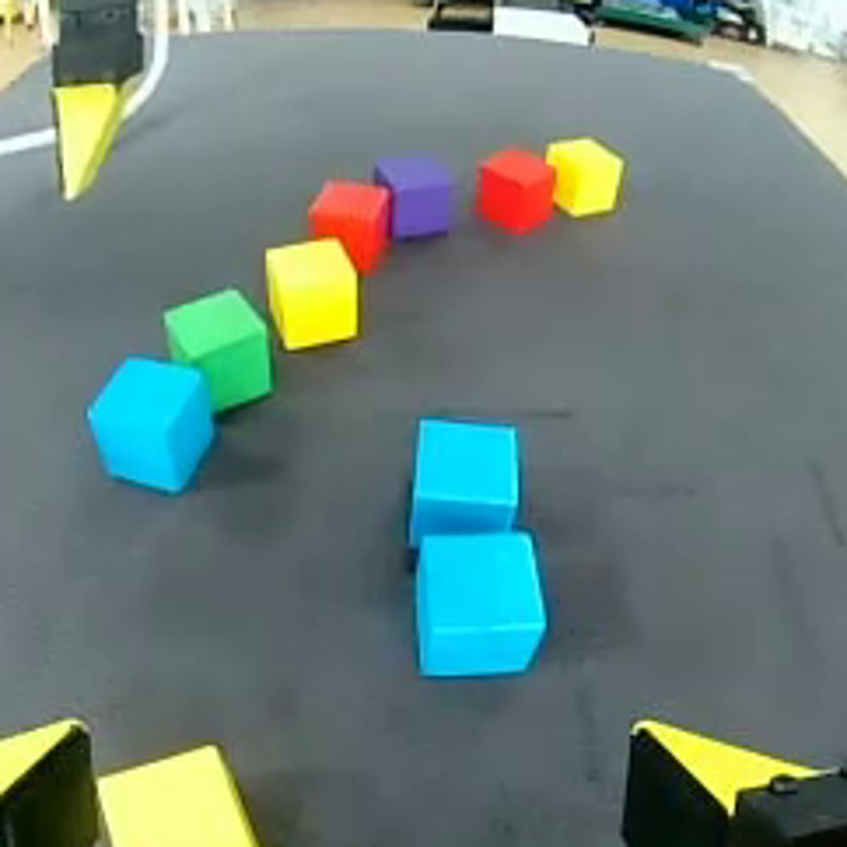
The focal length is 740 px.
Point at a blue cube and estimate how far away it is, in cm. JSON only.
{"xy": [148, 414], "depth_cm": 22.5}
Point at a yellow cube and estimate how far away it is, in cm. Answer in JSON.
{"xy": [180, 834], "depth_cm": 14.4}
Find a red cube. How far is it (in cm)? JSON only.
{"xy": [516, 176], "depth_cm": 33.8}
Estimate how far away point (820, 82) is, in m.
3.15
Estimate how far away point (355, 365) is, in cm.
28.6
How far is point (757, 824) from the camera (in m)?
0.07
